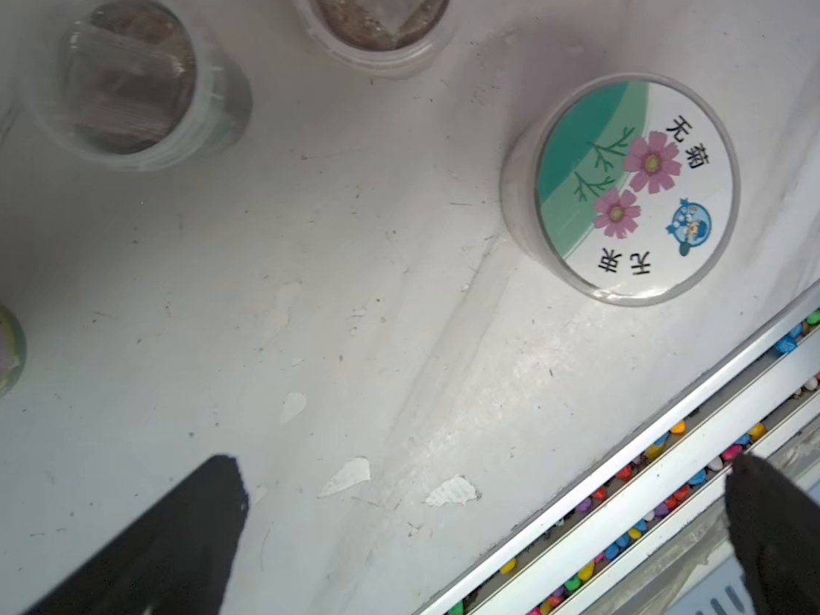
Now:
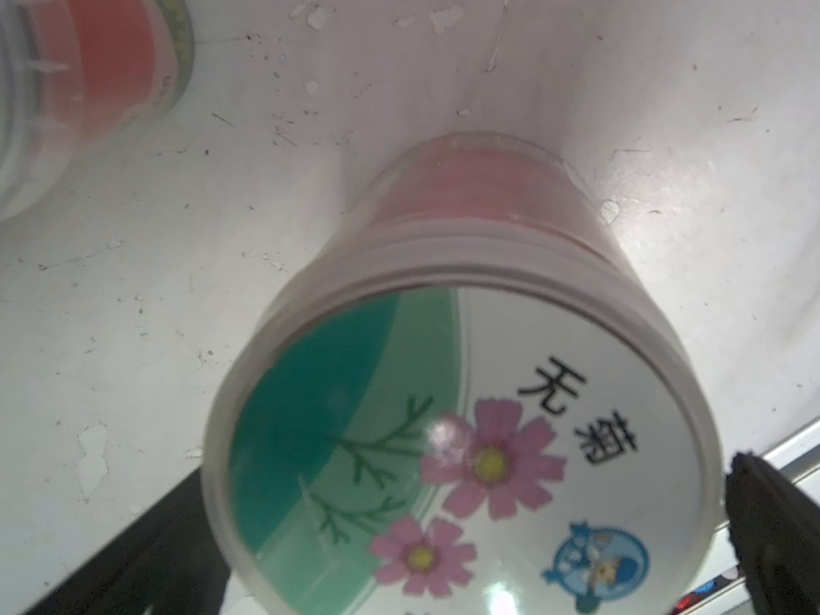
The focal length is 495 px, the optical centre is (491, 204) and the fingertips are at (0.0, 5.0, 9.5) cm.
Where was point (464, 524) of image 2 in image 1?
[637, 195]
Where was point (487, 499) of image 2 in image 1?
[648, 182]
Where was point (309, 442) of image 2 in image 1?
[579, 145]
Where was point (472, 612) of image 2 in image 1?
[633, 249]
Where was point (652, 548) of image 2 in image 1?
[712, 218]
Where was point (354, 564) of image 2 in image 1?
[586, 214]
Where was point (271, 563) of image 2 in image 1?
[548, 210]
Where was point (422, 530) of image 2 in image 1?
[618, 196]
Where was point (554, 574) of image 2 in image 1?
[671, 228]
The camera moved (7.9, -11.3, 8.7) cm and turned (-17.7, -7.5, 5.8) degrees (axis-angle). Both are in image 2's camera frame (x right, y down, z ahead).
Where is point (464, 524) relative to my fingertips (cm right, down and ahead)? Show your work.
In image 1: (637, 195)
Lens distortion: small
Corrected for the turn = (637, 195) rotated by (17.7, 7.5, -5.8) degrees = (713, 11)
Disparity in y = 11 − 524 = -513 px
Pixels from centre = 11 − 204 = -193 px
Depth = (focal length × move down − pixels from centre × move ahead) / disparity = (495 × (-11.3) − (-193) × 8.7) / (-513) = (-5593.5 − (-1679.1)) / (-513) = -3914.4 / (-513) = 7.6 cm
Right of the camera ≈ -0.4 cm
Down from the camera ≈ 4.6 cm
From the fingertips = (right, down, depth) − fingertips = (-0.4, 4.6, 7.6) − (0.0, 5.0, 9.5) = (-0.4, -0.4, -1.9) cm
Is that point where the fingertips would close? maybe
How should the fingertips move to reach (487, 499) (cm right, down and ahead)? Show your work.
In image 1: (648, 182)
Lens distortion: small
Corrected for the turn = (648, 182) rotated by (17.7, 7.5, -5.8) degrees = (726, -6)
Disparity in y = -6 − 499 = -505 px
Pixels from centre = -6 − 204 = -210 px
Depth = (focal length × move down − pixels from centre × move ahead) / disparity = (495 × (-11.3) − (-210) × 8.7) / (-505) = (-5593.5 − (-1827)) / (-505) = -3766.5 / (-505) = 7.5 cm
Right of the camera ≈ -0.1 cm
Down from the camera ≈ 4.2 cm
From the fingertips = (right, down, depth) − fingertips = (-0.1, 4.2, 7.5) − (0.0, 5.0, 9.5) = (-0.1, -0.8, -2.0) cm
Is that point where the fingertips would close? maybe
